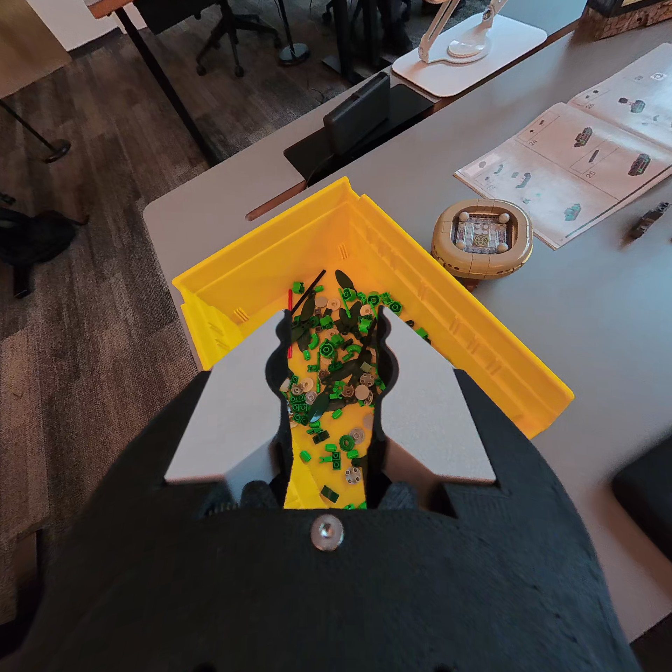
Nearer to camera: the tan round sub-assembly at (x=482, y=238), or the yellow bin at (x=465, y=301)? The yellow bin
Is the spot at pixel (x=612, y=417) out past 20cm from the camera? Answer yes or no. Yes
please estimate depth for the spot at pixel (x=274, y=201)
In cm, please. 45.9cm
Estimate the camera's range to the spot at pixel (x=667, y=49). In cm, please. 41.7cm
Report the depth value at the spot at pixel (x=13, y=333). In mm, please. 1487mm
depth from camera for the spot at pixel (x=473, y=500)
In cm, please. 5.8cm
